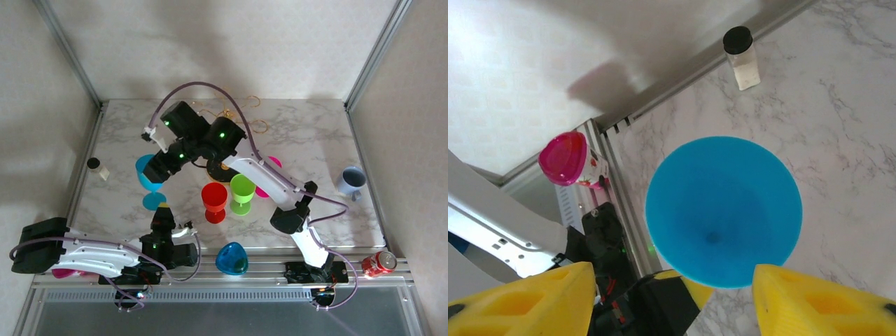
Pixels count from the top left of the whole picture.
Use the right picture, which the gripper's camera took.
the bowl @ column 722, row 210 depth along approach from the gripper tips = 0.055 meters
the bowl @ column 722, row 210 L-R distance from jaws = 0.026 meters right
